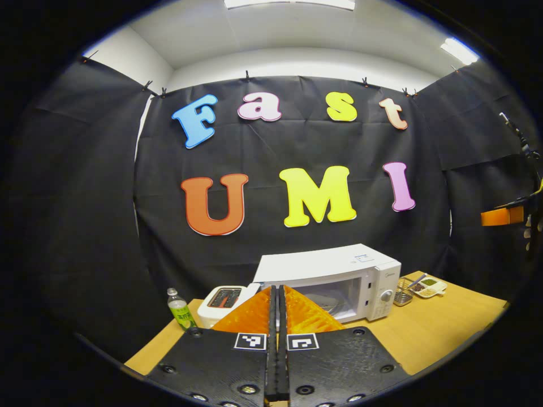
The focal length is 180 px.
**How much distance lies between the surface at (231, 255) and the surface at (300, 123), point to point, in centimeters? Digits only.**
76.6

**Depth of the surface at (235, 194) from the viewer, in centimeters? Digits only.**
75.4

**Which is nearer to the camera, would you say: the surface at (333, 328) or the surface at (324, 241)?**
surface at (333, 328)

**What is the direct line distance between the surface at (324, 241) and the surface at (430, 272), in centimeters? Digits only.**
73.1

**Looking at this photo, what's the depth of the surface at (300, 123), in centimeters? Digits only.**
80.4

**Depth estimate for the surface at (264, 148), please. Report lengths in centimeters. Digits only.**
78.7

